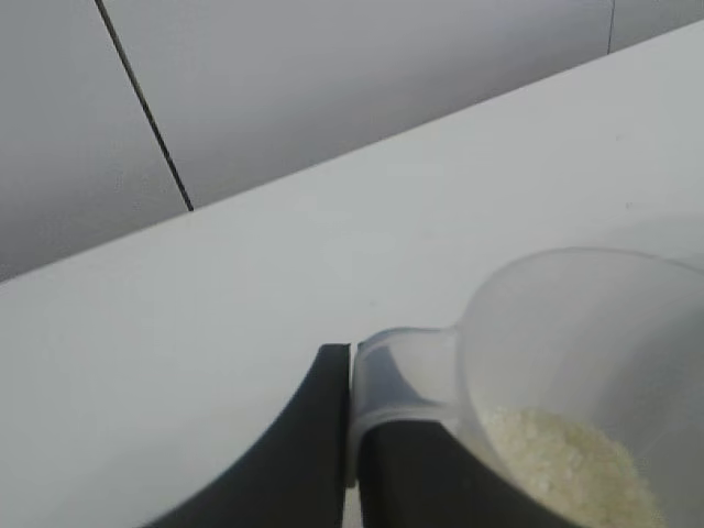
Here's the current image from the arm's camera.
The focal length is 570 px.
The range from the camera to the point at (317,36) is 0.441 metres.
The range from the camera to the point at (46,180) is 0.425 metres.
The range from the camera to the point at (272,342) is 0.288 metres.
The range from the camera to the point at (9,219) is 0.430 metres.
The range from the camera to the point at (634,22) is 0.557 metres.
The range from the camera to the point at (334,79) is 0.466 metres.
